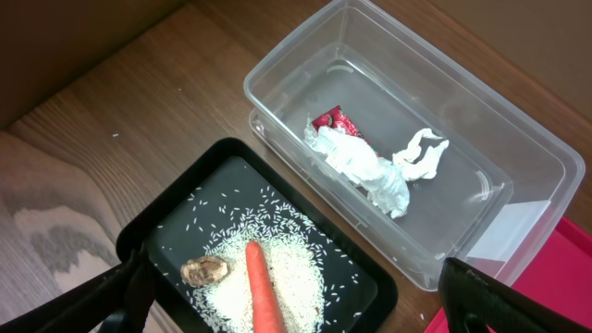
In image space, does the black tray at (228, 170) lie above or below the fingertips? Above.
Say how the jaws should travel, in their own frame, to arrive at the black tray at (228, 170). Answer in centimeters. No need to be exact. 9 centimeters left / 10 centimeters down / 28 centimeters forward.
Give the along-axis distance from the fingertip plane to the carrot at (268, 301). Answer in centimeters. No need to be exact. 15 centimeters.
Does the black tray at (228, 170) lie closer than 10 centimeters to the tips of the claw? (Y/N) N.
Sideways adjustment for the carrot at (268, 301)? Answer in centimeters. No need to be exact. 3 centimeters left.
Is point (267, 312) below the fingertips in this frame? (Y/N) Y.
